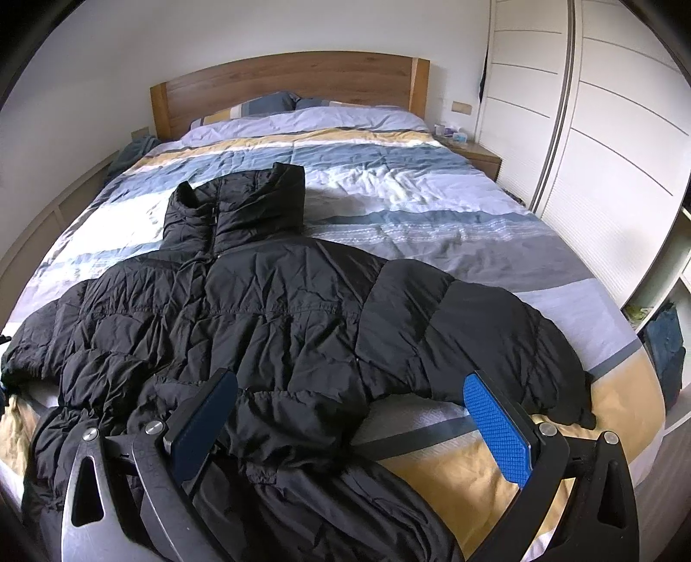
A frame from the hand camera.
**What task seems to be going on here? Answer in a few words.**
Folding a jacket on a bed

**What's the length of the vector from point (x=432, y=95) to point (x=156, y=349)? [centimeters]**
197.7 cm

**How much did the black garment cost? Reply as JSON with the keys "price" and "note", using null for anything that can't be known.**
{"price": null, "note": "The photo does not show what the garment cost."}

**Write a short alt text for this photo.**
A black puffer jacket lies spread out on a bed with striped bedding, with two gripper jaws in the foreground.

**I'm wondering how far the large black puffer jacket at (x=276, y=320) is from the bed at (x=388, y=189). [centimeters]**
46.9 cm

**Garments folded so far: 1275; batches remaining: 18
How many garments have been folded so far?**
So far, 1275 garments have been folded.

